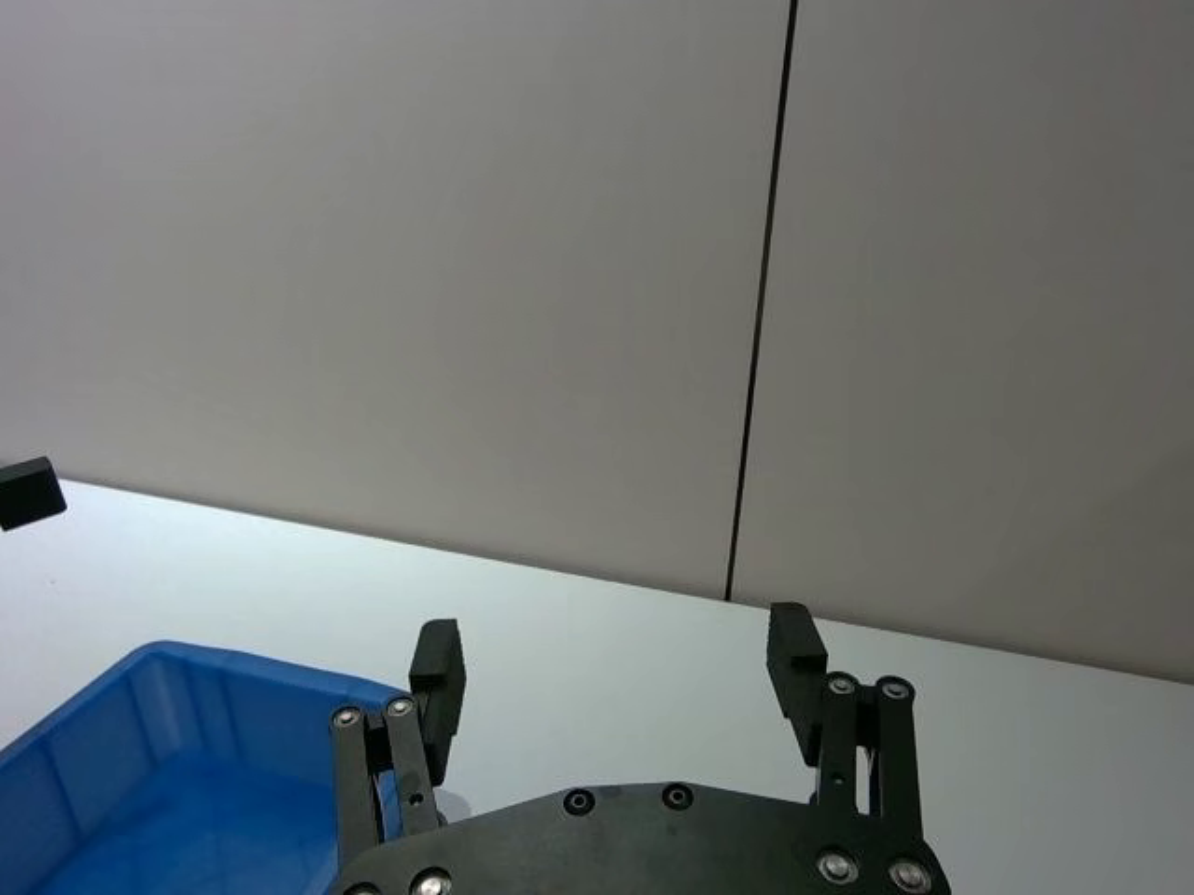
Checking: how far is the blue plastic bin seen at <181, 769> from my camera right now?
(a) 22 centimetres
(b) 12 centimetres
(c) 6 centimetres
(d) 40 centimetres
(d) 40 centimetres
